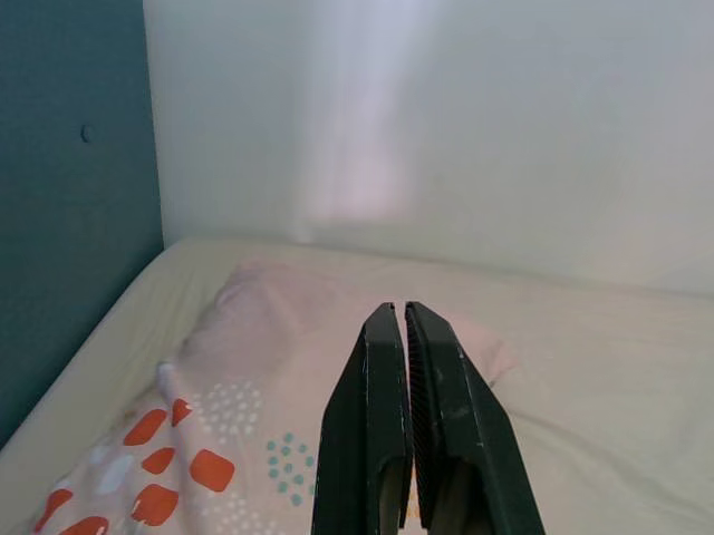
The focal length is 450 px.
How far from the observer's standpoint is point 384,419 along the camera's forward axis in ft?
0.239

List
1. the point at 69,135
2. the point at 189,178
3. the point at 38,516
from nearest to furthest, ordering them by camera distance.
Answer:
the point at 38,516, the point at 69,135, the point at 189,178

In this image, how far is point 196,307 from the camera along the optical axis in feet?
2.423

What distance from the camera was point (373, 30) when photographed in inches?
30.87

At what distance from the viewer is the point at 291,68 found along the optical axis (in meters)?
0.809

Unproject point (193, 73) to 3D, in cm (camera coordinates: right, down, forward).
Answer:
(-29.8, -34.4, 80.8)

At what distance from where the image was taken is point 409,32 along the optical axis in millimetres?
786

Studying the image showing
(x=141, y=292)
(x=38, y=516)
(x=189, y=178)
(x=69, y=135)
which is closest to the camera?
(x=38, y=516)

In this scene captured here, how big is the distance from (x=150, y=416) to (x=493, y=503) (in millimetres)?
361

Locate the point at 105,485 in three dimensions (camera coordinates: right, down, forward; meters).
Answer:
(-0.175, 0.153, 0.307)

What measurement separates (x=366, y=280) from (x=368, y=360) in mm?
773

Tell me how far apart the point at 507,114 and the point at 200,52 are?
0.570m

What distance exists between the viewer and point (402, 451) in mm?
68

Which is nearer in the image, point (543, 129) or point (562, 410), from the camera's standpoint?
point (562, 410)

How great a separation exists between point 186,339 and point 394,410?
0.459m

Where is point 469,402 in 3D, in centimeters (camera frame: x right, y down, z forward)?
(1.9, 2.4, 7.7)

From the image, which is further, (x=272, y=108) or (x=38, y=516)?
(x=272, y=108)

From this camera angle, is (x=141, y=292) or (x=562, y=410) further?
(x=141, y=292)

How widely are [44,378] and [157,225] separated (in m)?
0.381

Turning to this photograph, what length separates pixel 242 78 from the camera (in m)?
0.815

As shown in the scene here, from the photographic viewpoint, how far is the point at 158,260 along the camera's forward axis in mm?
831

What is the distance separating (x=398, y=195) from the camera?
35.82 inches

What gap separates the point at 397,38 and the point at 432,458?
32.97 inches
